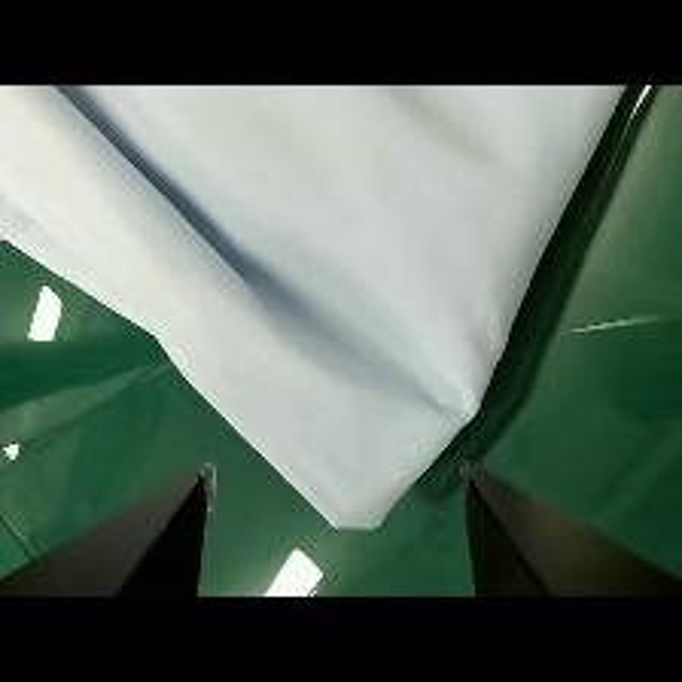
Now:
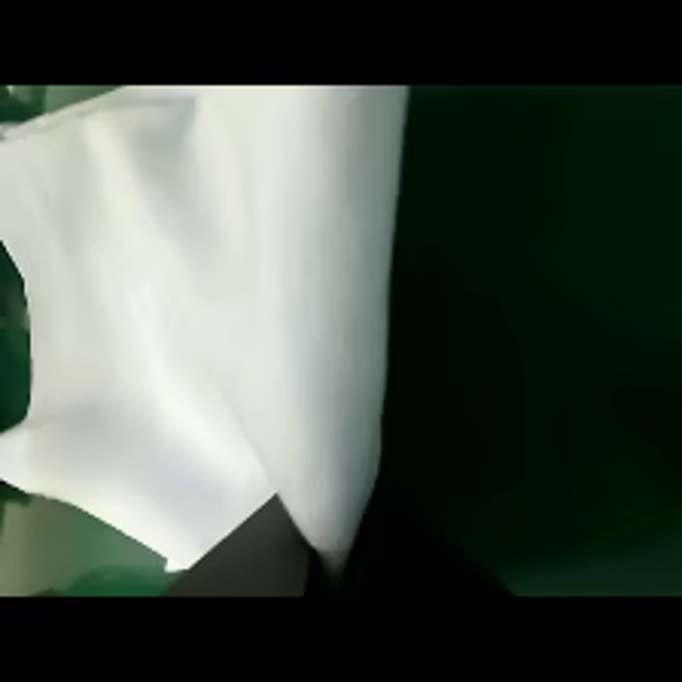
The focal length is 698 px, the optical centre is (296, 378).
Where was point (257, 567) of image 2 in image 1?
on the gripper
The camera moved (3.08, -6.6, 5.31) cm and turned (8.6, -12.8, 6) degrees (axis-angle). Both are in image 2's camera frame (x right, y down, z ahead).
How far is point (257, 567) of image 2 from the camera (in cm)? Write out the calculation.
In image 1: it moves with the camera, so can't triangulate
Depth ≈ 11.2 cm
